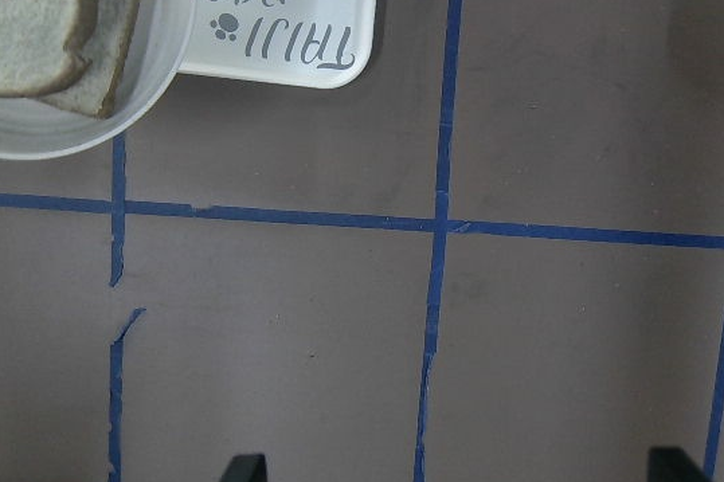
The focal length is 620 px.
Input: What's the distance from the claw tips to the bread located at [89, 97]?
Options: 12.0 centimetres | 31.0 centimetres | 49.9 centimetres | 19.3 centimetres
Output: 31.0 centimetres
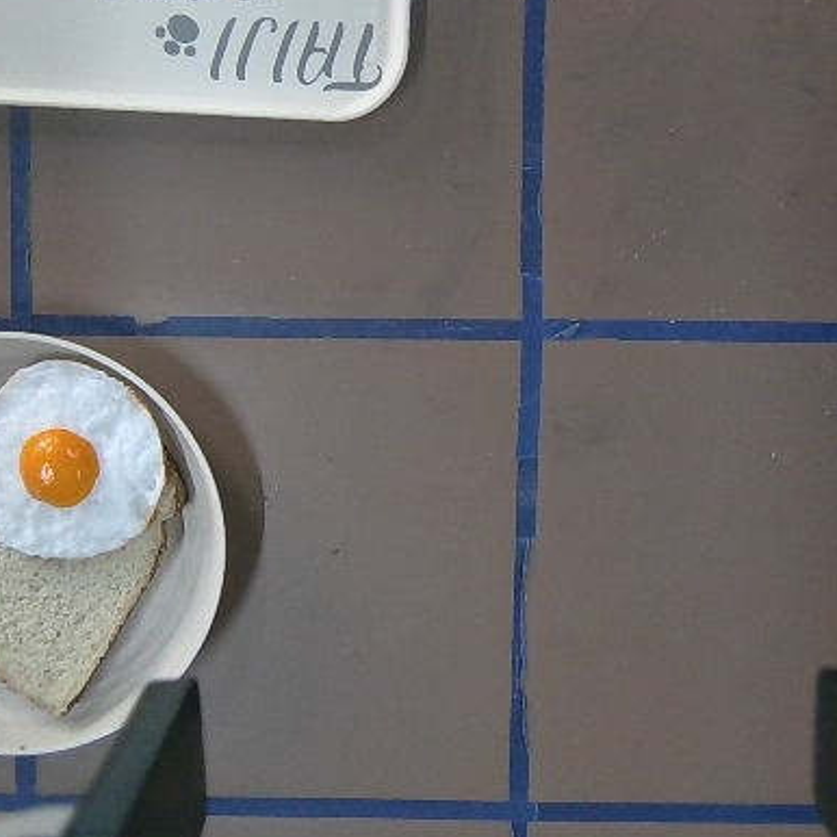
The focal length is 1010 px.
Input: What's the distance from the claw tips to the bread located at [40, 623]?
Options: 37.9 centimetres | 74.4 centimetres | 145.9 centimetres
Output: 37.9 centimetres
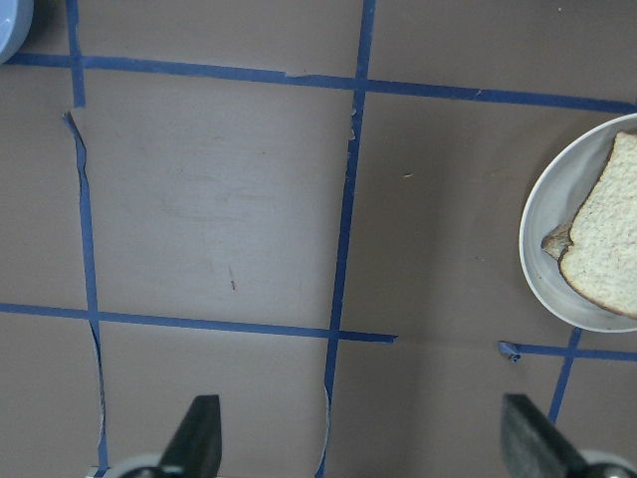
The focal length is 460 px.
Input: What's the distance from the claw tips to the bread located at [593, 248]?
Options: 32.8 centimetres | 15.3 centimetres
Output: 32.8 centimetres
